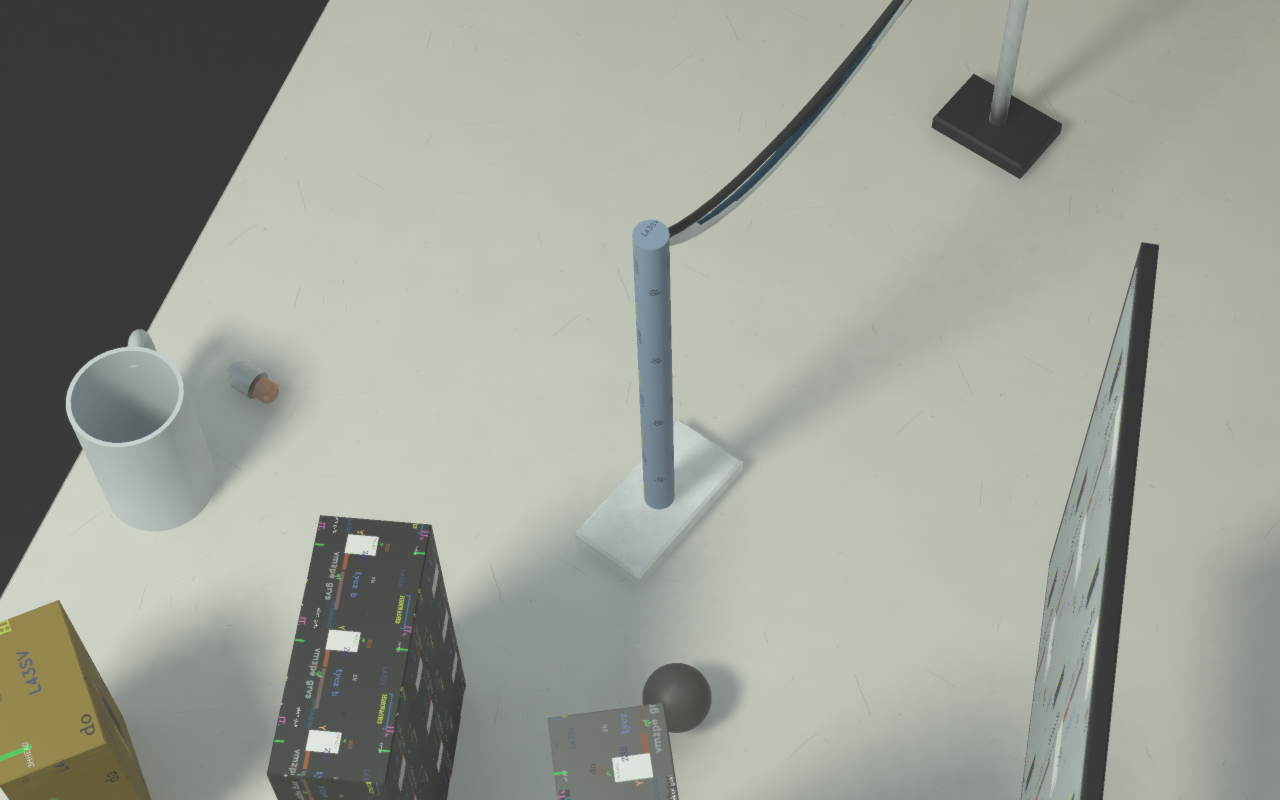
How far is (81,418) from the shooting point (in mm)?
1423

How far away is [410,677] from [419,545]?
0.07 meters

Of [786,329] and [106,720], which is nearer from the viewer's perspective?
[106,720]

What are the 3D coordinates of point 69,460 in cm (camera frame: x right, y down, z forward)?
(-56.4, 6.0, 221.7)

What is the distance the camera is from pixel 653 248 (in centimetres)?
120.9

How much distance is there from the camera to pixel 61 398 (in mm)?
2255

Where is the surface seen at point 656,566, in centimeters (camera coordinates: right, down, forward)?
(1.1, 10.8, 144.8)

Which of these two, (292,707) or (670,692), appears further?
(670,692)

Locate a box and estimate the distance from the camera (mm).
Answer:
[370, 670], 1185 mm

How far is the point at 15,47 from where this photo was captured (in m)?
2.50

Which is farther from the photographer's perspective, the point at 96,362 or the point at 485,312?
the point at 485,312

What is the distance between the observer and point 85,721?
122.4 centimetres

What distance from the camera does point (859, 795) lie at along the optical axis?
1.37 metres

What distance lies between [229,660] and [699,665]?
29.8 cm

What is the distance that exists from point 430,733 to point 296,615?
0.632ft

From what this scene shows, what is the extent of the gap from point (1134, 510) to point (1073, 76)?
1.196ft

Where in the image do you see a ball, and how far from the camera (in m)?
[679,695], 1.360 m

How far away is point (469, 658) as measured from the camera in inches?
55.95

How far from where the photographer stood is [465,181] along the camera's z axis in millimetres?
1618
